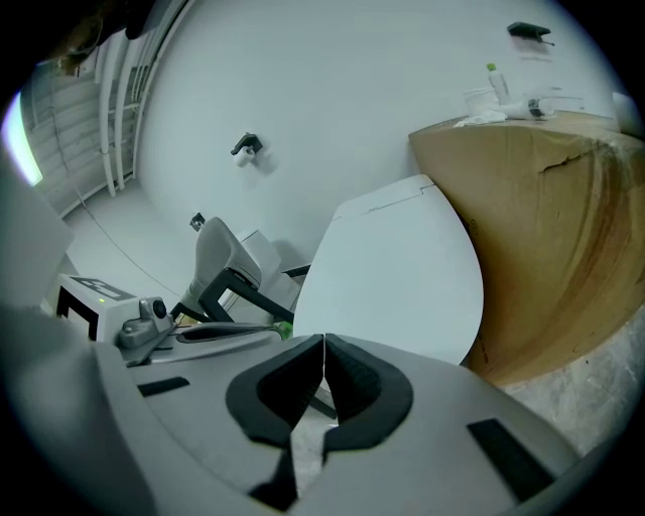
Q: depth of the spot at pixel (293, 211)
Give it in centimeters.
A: Roughly 102.9cm from the viewpoint.
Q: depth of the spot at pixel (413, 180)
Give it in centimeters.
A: Roughly 47.9cm from the viewpoint.
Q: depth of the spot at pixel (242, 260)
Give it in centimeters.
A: Roughly 41.0cm from the viewpoint.
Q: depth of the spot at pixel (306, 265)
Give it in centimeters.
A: Roughly 137.2cm from the viewpoint.
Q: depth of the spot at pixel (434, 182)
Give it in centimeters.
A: Roughly 41.8cm from the viewpoint.
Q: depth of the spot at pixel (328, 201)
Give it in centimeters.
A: Roughly 90.7cm from the viewpoint.
